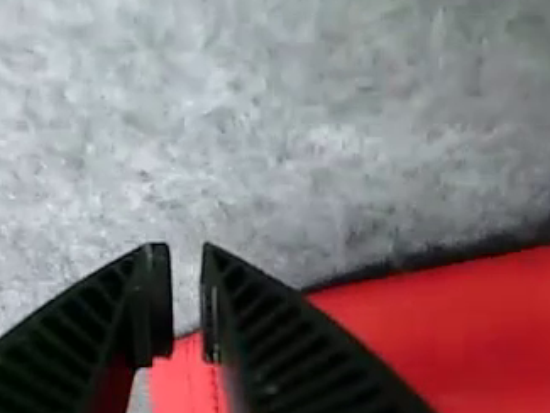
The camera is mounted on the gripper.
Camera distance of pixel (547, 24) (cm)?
Estimated at 14.1 cm.

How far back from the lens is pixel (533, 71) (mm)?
146 mm from the camera.

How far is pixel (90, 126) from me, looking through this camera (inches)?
Estimated at 6.1 in.

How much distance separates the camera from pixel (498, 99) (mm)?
Pixel (498, 99) sits about 150 mm away.

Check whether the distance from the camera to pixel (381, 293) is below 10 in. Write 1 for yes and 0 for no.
1

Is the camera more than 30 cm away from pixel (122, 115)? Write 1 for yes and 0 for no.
0

